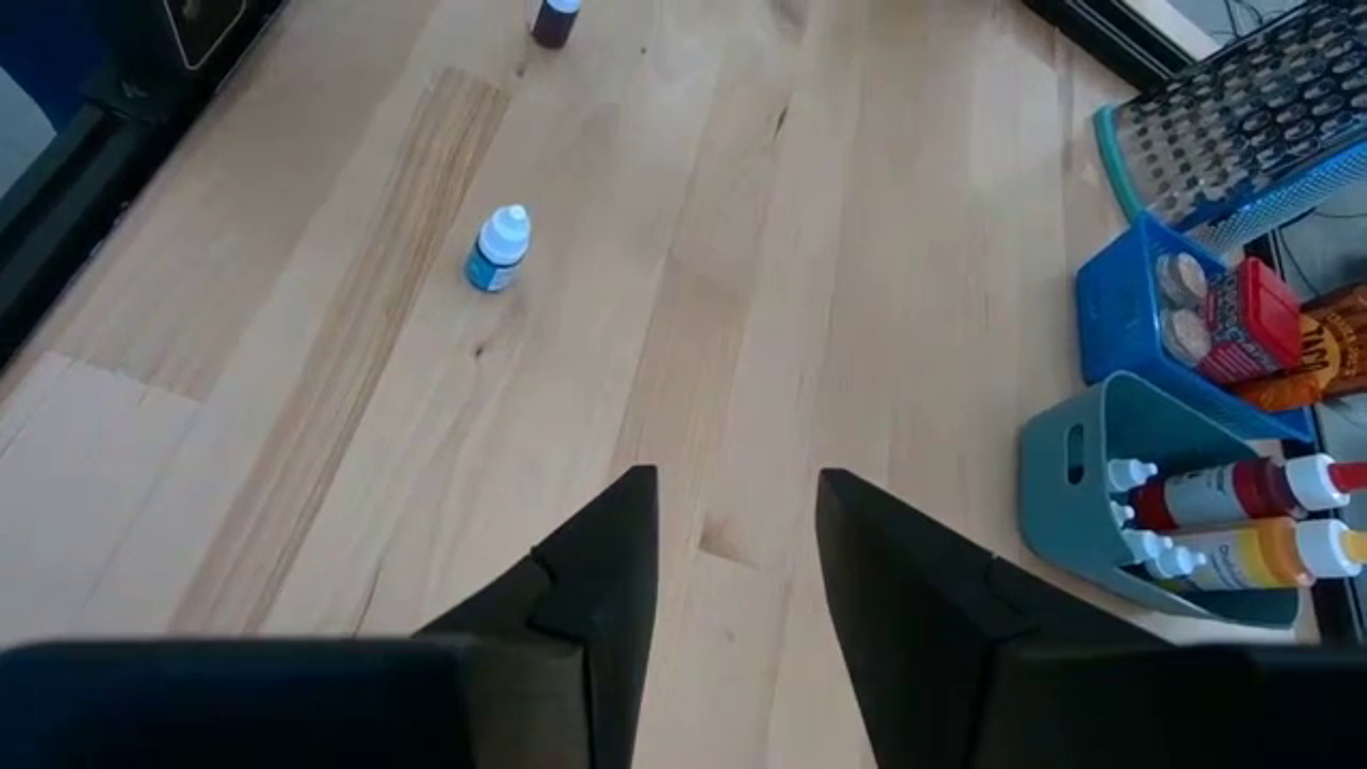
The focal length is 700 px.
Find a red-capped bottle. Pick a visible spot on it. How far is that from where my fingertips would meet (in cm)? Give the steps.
Where the fingertips would meet: pixel (748, 498), depth ≈ 10.9 cm
Red-capped bottle: pixel (1250, 490), depth ≈ 37.0 cm
Ahead = object depth − fingertip depth = 37.0 − 10.9 = 26.1 cm
Right of the fingertips ≈ 29.6 cm
Down from the fingertips ≈ 4.1 cm
Total distance = √(ahead² + right² + down²) = √(26.1² + 29.6² + 4.1²) = 39.7 cm
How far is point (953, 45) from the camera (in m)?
0.516
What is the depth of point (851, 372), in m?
0.360
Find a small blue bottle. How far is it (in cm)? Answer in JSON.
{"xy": [500, 246], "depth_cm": 25.7}
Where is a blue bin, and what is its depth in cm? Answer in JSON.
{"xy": [1118, 285], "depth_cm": 44.2}
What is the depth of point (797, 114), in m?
0.409
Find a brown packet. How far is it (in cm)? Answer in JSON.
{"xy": [1331, 374], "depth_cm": 41.0}
